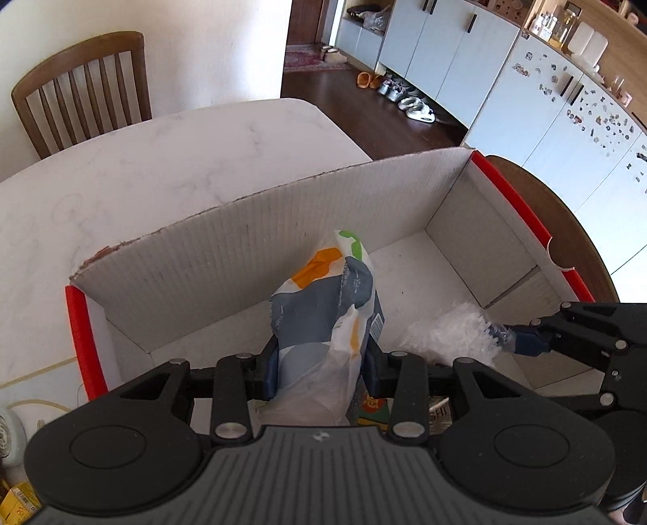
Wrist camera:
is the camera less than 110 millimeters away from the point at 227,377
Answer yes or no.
Yes

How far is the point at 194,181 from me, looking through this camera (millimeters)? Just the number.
282

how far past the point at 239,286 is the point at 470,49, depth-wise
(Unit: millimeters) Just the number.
1085

